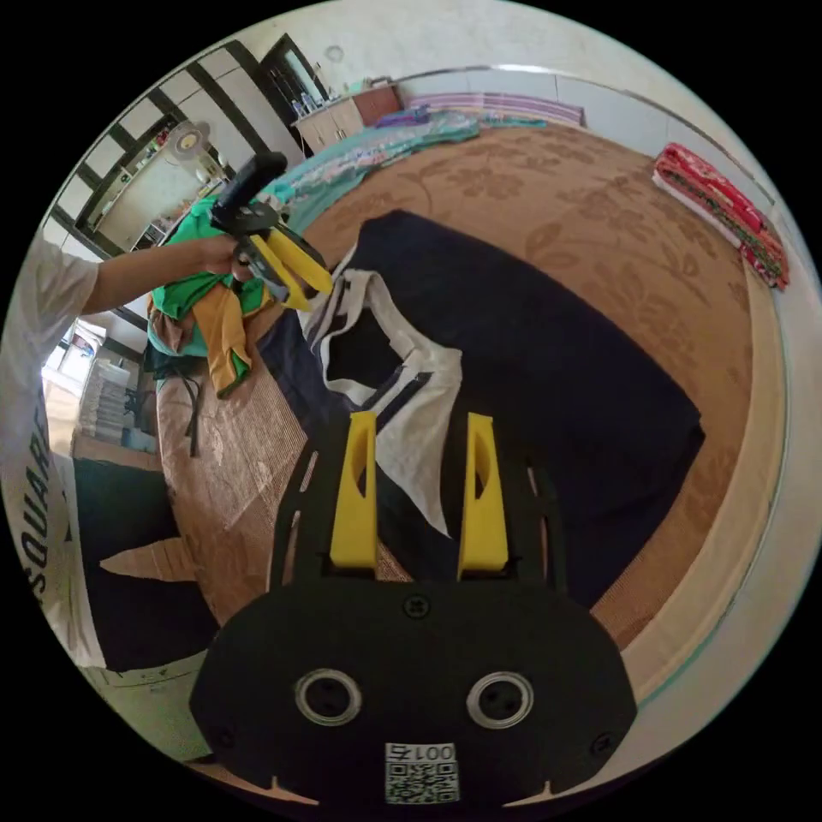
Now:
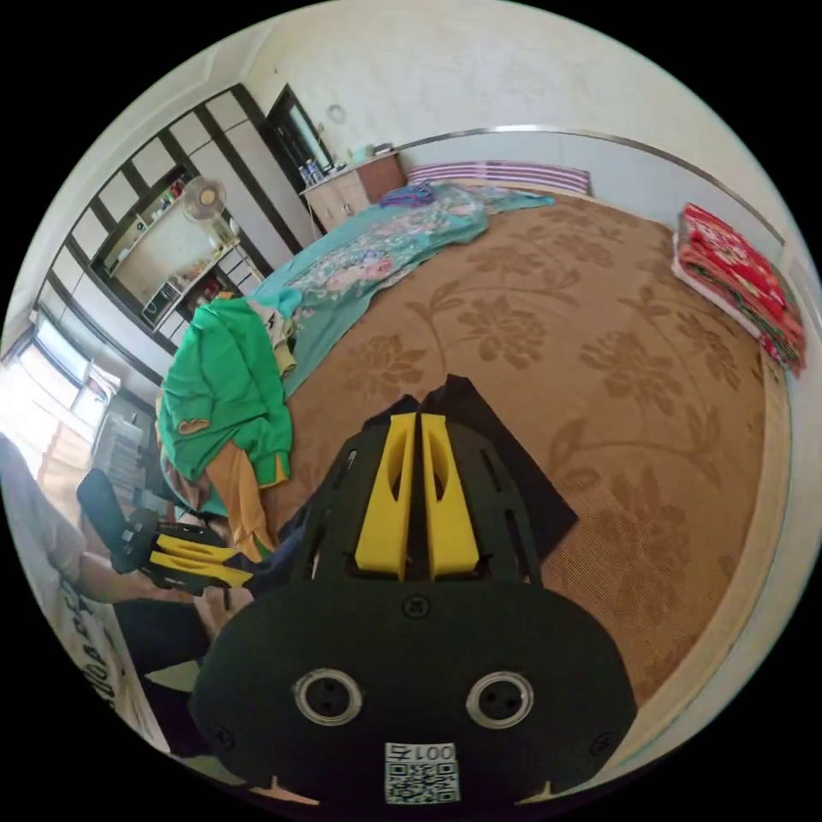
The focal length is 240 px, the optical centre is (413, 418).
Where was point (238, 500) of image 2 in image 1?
[220, 332]
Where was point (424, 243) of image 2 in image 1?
[417, 141]
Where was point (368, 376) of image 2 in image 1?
[359, 217]
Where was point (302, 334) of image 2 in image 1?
[296, 210]
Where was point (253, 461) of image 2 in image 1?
[241, 295]
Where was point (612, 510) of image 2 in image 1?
[599, 285]
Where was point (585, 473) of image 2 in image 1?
[565, 256]
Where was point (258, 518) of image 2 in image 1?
[237, 336]
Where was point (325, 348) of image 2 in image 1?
[319, 212]
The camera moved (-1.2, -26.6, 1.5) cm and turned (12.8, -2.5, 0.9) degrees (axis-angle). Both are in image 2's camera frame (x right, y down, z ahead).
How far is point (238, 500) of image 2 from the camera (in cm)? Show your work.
Same point in image 1: (220, 332)
Lens distortion: too large to triangulate
Depth ≈ 42.9 cm
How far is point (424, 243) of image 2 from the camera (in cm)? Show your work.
Same point in image 1: (417, 141)
Lens distortion: too large to triangulate
Depth ≈ 72.2 cm
